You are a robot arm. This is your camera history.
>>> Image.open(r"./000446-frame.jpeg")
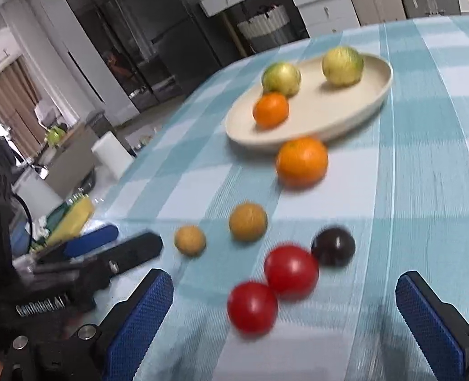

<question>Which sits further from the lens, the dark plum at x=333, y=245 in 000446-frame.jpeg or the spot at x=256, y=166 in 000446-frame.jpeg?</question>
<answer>the spot at x=256, y=166 in 000446-frame.jpeg</answer>
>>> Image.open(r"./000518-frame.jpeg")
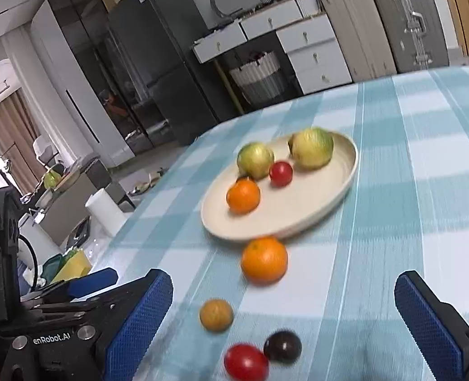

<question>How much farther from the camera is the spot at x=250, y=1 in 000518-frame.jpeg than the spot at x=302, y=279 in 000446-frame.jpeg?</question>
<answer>167 centimetres</answer>
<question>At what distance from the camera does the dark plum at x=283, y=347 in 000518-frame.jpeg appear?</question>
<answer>16 centimetres</answer>
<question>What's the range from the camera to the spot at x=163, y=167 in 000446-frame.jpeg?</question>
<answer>39 centimetres</answer>
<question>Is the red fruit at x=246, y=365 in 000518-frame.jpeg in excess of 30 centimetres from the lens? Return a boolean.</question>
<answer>false</answer>
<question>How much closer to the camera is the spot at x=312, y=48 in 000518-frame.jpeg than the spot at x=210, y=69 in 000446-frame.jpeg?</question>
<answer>54 centimetres</answer>
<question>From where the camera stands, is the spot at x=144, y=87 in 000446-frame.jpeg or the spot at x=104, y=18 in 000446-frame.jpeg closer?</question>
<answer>the spot at x=104, y=18 in 000446-frame.jpeg</answer>
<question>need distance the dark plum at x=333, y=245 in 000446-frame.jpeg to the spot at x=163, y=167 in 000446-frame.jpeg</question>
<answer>30 centimetres</answer>
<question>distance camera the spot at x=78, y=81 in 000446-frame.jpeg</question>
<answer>288 centimetres</answer>
